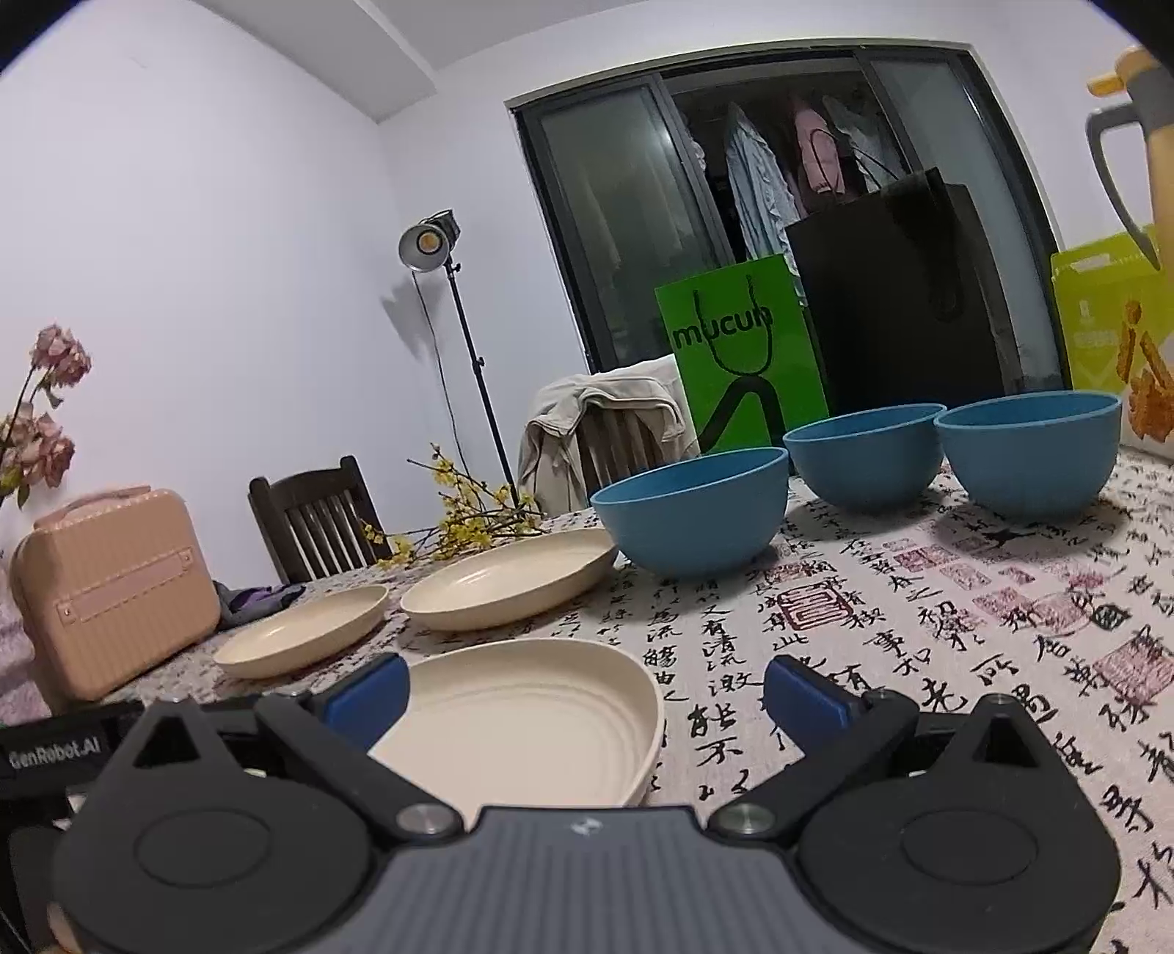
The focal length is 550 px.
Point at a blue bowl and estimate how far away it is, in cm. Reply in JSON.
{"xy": [703, 514], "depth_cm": 33.8}
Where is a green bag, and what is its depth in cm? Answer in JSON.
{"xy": [735, 326], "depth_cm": 62.2}
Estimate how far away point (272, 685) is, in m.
0.402
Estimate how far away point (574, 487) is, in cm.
143.0
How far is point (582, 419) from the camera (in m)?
1.434
